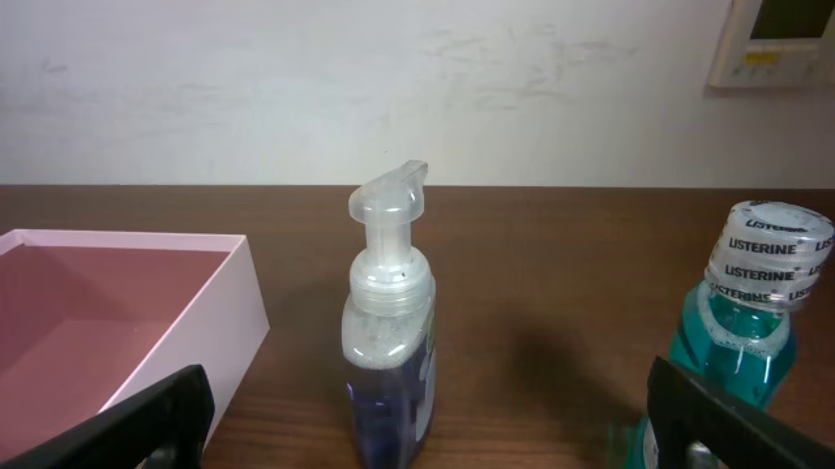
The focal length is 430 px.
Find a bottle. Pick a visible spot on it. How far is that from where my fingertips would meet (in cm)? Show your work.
Where the fingertips would meet: pixel (412, 388), depth ≈ 9.5 cm
Bottle: pixel (389, 305), depth ≈ 19.9 cm
Forward = object depth - fingertip depth = 19.9 - 9.5 = 10.4 cm
Right of the fingertips ≈ -1.1 cm
Down from the fingertips ≈ -0.1 cm
Distance = √(forward² + right² + down²) = √(10.4² + (-1.1)² + (-0.1)²) = 10.5 cm
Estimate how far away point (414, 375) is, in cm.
21.5
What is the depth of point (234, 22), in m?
0.534
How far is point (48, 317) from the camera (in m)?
0.358
